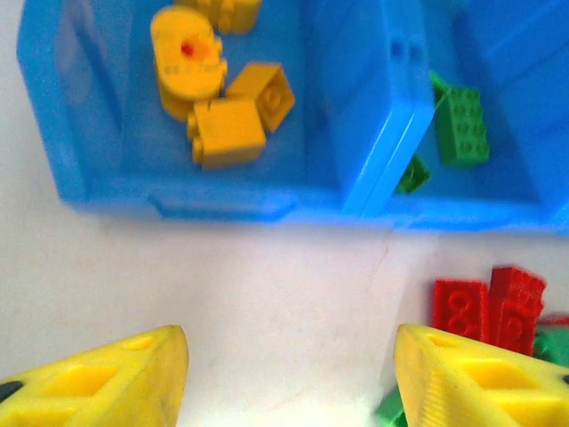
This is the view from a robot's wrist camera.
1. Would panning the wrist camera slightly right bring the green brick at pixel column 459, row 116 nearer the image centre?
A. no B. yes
B
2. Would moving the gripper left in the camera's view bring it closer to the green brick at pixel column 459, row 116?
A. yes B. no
B
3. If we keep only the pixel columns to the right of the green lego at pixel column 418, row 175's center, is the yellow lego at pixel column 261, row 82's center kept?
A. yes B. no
B
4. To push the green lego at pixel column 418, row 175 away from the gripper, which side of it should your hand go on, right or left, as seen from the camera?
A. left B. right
A
